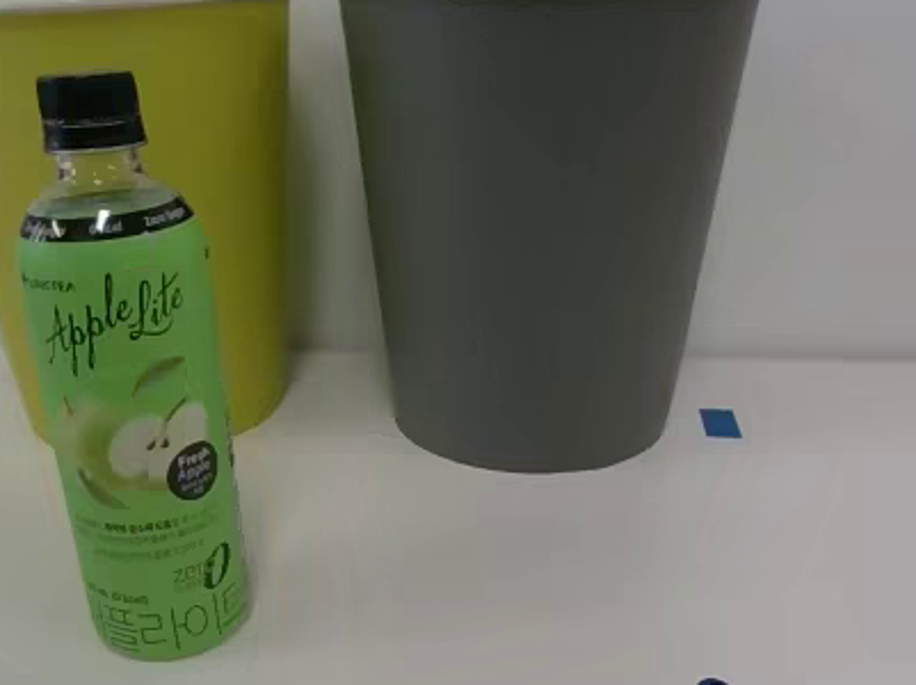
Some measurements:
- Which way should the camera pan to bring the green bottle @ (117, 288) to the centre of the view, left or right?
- Left.
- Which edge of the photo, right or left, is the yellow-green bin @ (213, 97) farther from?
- Right.
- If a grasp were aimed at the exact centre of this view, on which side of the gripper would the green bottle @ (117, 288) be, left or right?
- Left.
